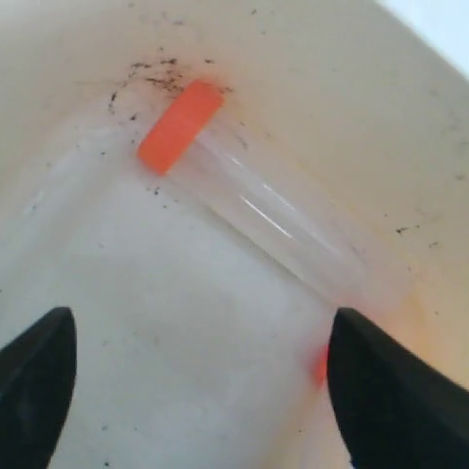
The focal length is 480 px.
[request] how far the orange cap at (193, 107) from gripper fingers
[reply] Around 3.3 inches, I'd say.
